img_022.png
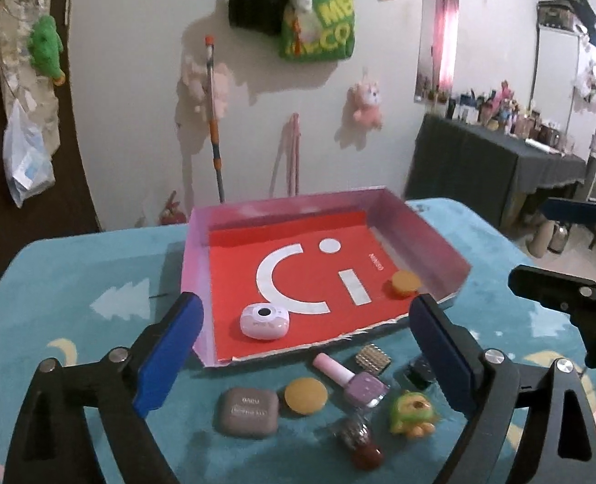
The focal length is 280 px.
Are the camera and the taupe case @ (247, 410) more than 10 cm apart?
Yes.
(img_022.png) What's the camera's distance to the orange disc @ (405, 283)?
34.2 cm.
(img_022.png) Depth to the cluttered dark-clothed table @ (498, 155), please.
96.8 cm.
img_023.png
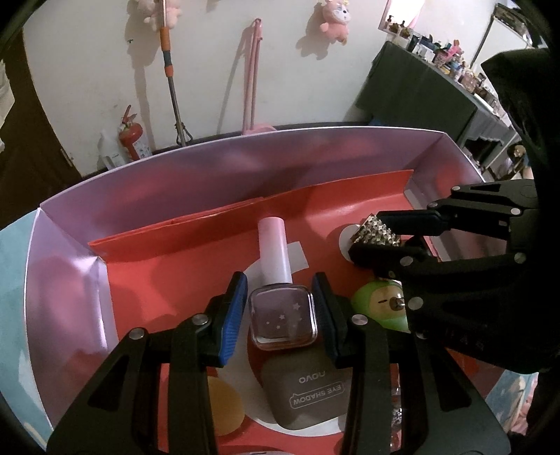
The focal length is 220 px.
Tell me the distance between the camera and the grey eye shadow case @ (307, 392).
8.6 cm.
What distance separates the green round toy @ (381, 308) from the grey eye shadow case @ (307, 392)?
6.0 cm.
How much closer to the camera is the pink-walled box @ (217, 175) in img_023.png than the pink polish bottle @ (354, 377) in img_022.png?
13.2 cm.
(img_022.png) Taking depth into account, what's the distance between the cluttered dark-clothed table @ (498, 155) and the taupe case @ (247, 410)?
130.0 cm.
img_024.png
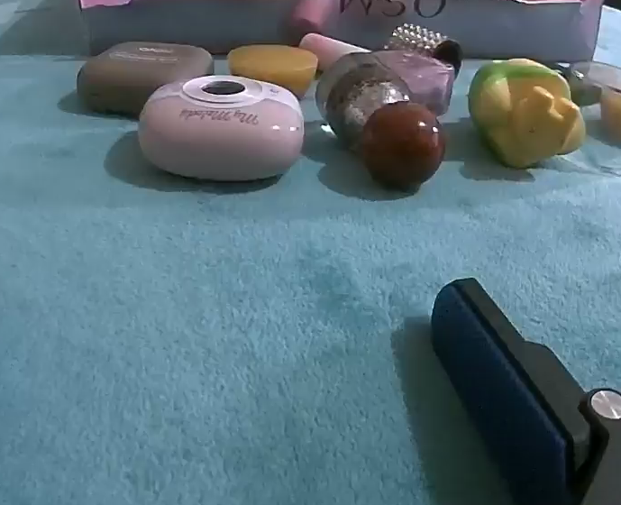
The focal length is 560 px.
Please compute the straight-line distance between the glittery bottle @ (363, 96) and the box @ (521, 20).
16.3 cm.
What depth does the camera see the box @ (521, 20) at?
27.9 cm.
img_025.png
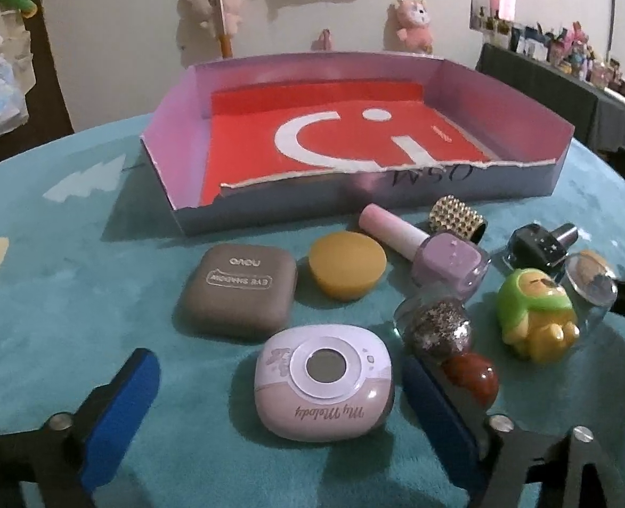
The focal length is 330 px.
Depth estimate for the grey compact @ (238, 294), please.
13.9 cm.
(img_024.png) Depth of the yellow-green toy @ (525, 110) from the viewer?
17.3 cm.
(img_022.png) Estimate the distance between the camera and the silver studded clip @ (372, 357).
25.4 cm.
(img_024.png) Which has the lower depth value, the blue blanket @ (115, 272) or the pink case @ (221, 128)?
The blue blanket.
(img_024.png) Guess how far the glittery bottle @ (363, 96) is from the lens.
17.8 cm.
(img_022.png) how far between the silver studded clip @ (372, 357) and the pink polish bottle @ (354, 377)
2.7 cm.
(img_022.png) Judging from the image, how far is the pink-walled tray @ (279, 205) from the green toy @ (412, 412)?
32.7 cm.
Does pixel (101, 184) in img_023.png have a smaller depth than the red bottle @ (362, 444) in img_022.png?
Yes.
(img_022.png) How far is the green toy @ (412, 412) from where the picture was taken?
19.4 cm.
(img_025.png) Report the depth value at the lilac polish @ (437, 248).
16.1 cm.
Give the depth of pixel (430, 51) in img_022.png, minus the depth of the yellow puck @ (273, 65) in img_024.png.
96.6 cm.
